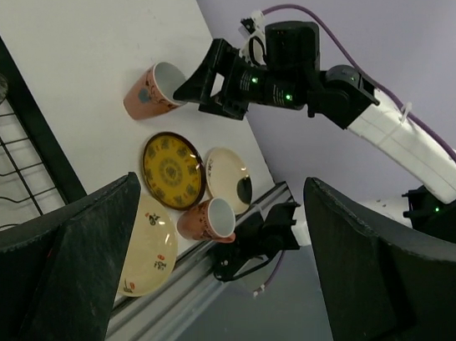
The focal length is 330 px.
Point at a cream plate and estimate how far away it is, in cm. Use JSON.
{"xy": [228, 174], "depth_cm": 74.1}
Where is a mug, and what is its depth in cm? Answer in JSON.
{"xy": [210, 220], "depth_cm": 52.4}
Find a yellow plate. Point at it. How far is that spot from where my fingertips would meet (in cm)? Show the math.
Where the fingertips would meet: at (220, 182), depth ≈ 14.9 cm
Yellow plate: at (152, 253), depth ≈ 51.9 cm
Forward = object depth - fingertip depth = 51.9 - 14.9 = 37.0 cm
Right of the fingertips ≈ -12.3 cm
Down from the fingertips ≈ 15.8 cm
Distance = √(forward² + right² + down²) = √(37.0² + (-12.3)² + 15.8²) = 42.1 cm
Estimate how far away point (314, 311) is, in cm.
83.3
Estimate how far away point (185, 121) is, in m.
0.697
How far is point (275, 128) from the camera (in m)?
0.917
